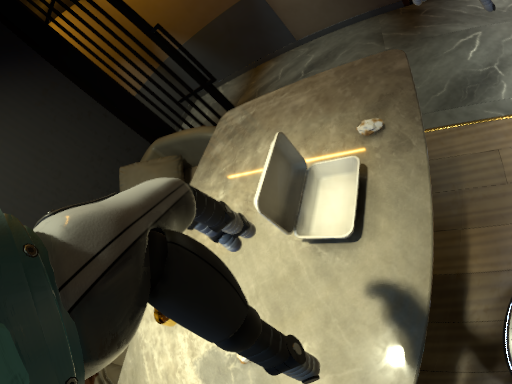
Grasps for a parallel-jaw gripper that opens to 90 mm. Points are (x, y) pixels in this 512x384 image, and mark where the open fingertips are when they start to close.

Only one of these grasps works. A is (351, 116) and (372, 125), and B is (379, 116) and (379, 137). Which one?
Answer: B

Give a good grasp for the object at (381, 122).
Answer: [[362, 119], [374, 139]]

